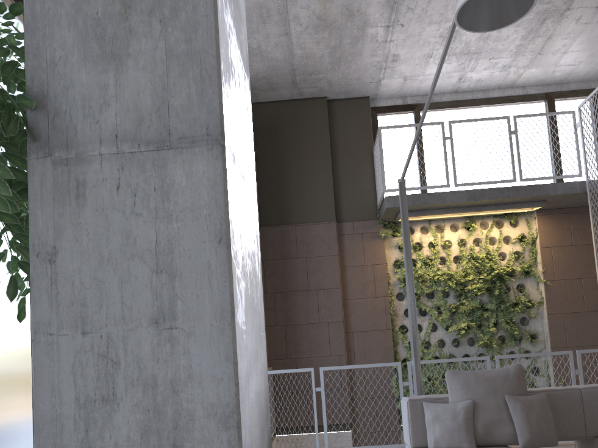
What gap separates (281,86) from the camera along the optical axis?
27.3 feet

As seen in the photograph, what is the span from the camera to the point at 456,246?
8277mm

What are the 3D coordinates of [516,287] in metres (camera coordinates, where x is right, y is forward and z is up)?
(3.40, 8.27, -0.98)

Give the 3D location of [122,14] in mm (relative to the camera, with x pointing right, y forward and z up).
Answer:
(-362, 1184, 425)

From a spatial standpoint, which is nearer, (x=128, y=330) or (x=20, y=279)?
(x=128, y=330)

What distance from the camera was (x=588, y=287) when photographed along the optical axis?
7.84m

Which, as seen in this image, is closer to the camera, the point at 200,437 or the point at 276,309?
the point at 200,437

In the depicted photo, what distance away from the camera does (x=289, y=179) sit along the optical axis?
8.42 metres

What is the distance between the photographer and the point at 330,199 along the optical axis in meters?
8.31

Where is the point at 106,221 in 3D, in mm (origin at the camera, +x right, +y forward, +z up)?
(-382, 1081, 4)

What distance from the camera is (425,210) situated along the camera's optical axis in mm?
7692

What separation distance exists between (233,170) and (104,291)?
0.37m

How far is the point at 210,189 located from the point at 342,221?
7303mm

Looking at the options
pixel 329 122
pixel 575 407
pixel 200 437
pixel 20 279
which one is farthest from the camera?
pixel 329 122

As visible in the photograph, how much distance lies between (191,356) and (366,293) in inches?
283

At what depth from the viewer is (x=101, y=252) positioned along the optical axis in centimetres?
107

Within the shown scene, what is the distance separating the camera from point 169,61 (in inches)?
45.4

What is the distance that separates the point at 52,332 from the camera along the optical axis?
104 cm

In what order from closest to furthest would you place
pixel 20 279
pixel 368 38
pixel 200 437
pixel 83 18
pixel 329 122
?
pixel 200 437 < pixel 83 18 < pixel 20 279 < pixel 368 38 < pixel 329 122

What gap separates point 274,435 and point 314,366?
3.90 feet

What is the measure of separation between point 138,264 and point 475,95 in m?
8.62

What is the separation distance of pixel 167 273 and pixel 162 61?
1.43 ft

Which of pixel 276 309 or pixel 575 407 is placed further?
pixel 276 309
